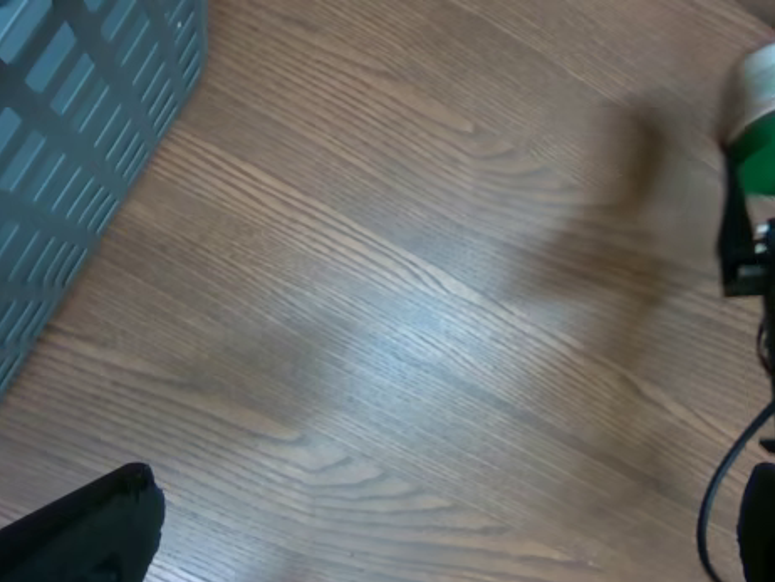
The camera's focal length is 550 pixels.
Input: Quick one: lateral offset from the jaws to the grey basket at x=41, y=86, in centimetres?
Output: left 14 cm
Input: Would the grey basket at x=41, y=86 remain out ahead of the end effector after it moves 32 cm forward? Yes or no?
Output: no
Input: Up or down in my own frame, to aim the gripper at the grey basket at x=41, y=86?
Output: up
